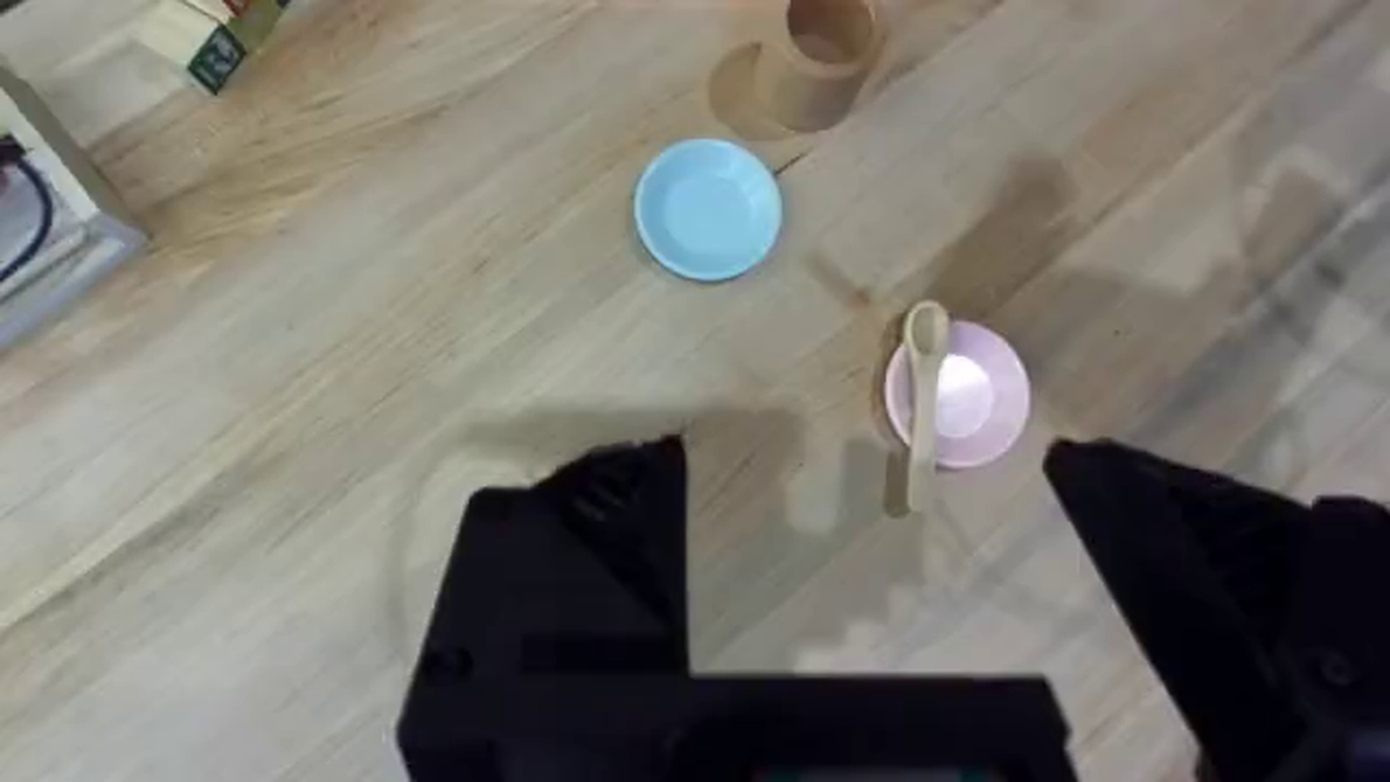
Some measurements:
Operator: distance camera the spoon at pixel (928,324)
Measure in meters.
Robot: Around 0.425 m.
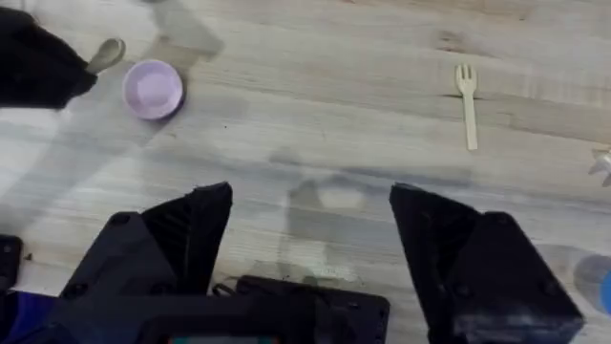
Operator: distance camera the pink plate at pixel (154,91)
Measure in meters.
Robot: Around 0.466 m.
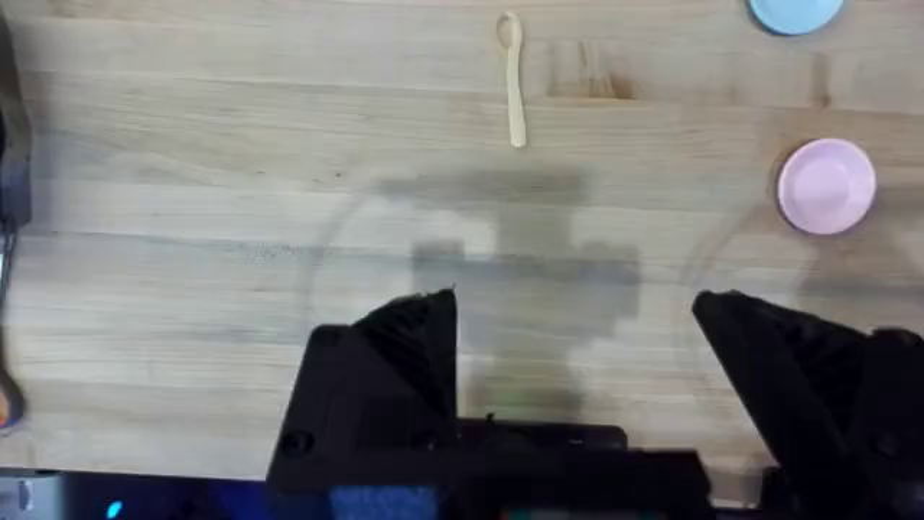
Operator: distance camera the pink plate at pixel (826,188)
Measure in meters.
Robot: Around 0.446 m.
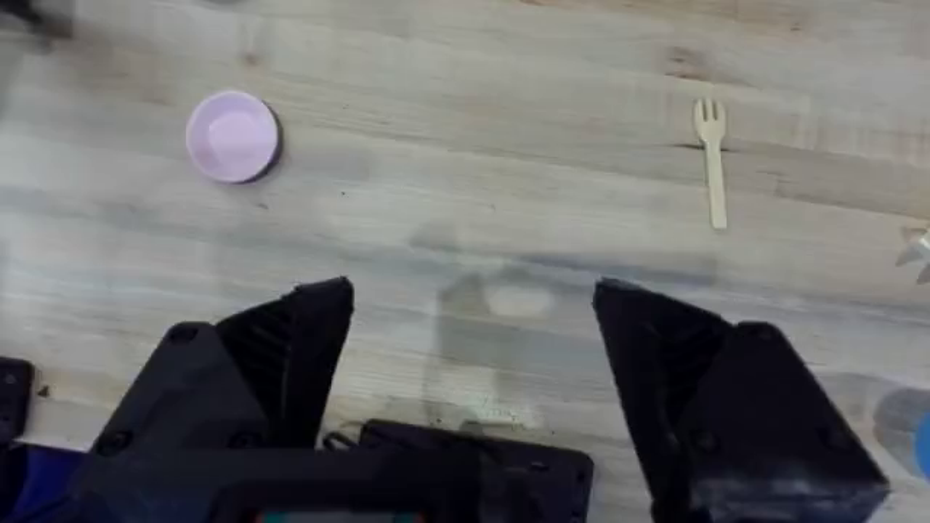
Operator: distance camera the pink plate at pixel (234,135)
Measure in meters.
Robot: Around 0.466 m.
